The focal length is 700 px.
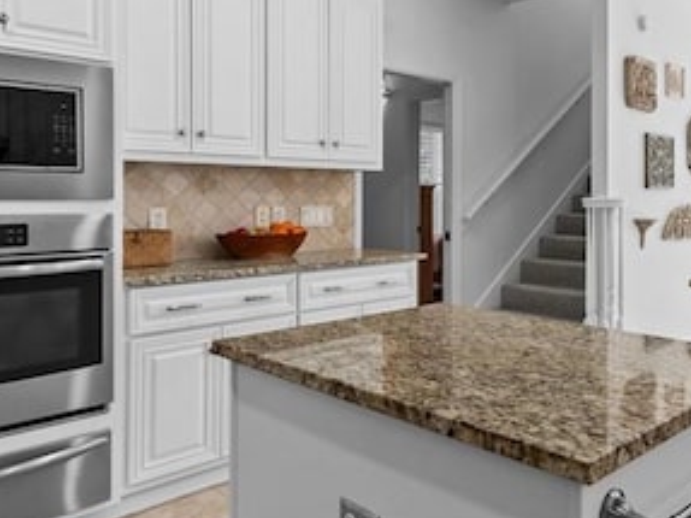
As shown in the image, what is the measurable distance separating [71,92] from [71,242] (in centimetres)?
52

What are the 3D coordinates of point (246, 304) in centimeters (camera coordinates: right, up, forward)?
(-38, -18, 319)

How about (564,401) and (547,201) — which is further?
(547,201)

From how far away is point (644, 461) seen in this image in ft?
3.19

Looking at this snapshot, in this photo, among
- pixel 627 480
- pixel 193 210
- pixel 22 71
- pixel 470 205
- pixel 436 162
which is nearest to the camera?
pixel 627 480

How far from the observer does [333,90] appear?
3.72 meters

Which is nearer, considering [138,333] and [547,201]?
[138,333]

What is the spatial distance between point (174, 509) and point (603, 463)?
2.55m

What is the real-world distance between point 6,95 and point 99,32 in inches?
14.9

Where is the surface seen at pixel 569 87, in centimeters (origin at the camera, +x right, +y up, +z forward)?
(191, 147, 566)

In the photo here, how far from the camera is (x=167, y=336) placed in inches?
119

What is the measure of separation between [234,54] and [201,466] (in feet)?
5.90

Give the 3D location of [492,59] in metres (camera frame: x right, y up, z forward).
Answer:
(1.10, 1.50, 5.05)

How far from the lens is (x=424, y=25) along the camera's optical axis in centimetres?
463

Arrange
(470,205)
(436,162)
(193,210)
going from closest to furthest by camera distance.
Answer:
1. (193,210)
2. (470,205)
3. (436,162)

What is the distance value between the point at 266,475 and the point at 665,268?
13.6 ft

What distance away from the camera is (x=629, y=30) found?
4.33 meters

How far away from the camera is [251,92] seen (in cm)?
345

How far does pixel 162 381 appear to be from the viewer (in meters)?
3.02

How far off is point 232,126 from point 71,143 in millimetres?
832

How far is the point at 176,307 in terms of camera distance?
119 inches

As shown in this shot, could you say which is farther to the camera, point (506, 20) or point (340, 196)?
point (506, 20)

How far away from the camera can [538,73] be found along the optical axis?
541 cm
